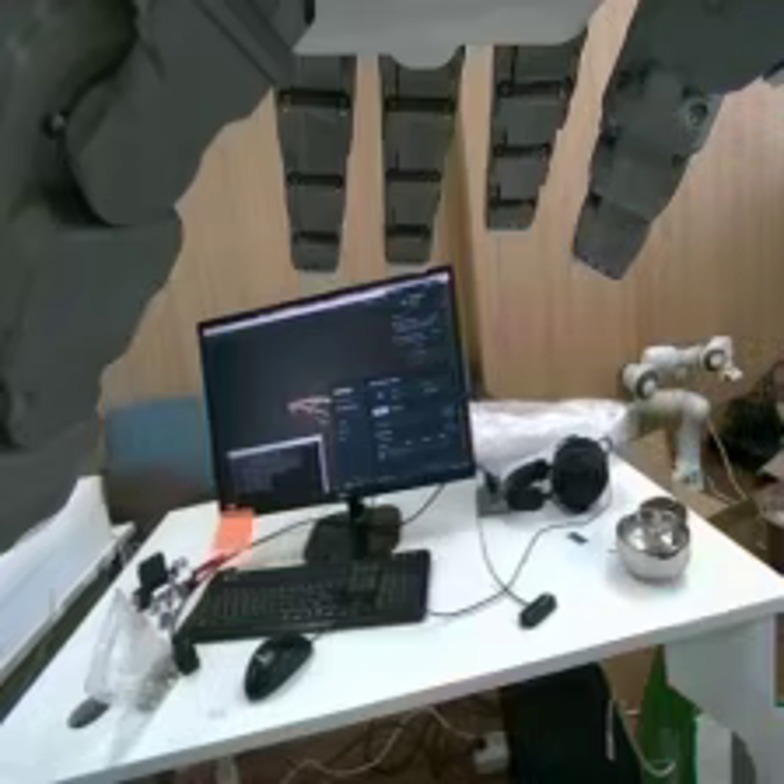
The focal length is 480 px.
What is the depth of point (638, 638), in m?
0.66
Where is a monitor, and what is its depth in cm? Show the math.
Location: (351, 397)
Edges: (211, 437), (468, 403)
Size in pixels = sqrt((468 - 211)**2 + (437 - 403)**2) = 259 px
True size ~ 53.9 cm
Depth = focal length * true size / size in pixels = 480 * 53.9 / 259 = 99.9 cm
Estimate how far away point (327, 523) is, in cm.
107.9
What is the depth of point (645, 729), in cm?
127.0
